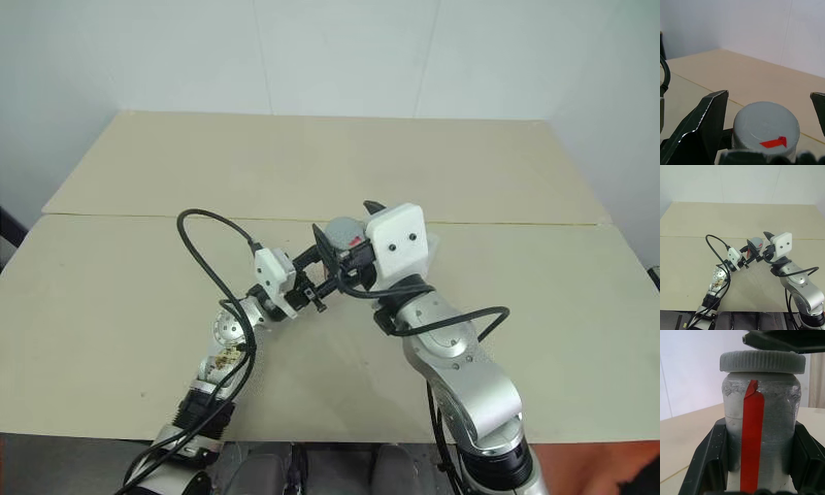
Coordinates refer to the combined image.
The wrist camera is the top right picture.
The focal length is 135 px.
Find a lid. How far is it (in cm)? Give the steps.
Location: (765, 125)
Endpoints: (733, 122), (799, 138)
Size in the image = √((799 − 733)² + (138 − 122)²) = 68 px
Physical size ≈ 3.9 cm
Depth = focal length × physical size ÷ size in the image = 135 × 3.9 ÷ 68 = 7.7 cm
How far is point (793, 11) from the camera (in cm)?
57.4
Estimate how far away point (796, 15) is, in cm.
57.5
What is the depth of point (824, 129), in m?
0.085
